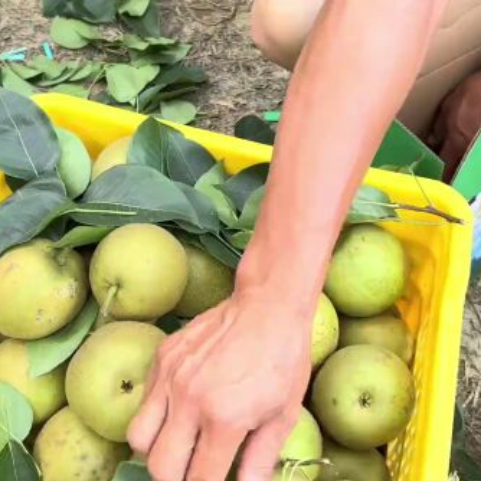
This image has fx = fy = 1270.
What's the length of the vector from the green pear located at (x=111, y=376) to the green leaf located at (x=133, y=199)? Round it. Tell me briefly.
Looks like 15 cm.
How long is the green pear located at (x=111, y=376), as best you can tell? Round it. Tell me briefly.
Somewhere around 8 cm.
